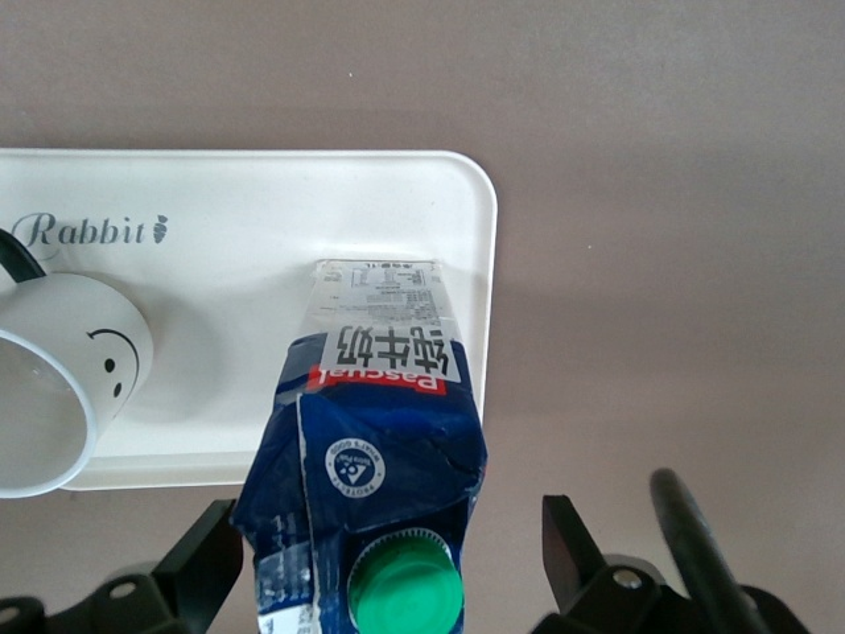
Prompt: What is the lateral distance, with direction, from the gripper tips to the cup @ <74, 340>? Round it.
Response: 16 centimetres to the left

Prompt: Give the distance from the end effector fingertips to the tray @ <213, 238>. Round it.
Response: 20 centimetres

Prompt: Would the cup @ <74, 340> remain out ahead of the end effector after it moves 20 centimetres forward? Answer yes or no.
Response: no

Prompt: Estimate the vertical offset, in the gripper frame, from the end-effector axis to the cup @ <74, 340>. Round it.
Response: 4 centimetres up

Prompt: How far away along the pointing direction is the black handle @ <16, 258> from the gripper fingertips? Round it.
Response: 12 centimetres

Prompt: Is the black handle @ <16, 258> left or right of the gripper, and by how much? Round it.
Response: 21 centimetres to the left

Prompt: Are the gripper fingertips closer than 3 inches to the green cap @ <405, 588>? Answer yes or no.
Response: yes

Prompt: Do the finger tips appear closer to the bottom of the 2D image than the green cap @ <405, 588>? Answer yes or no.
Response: no

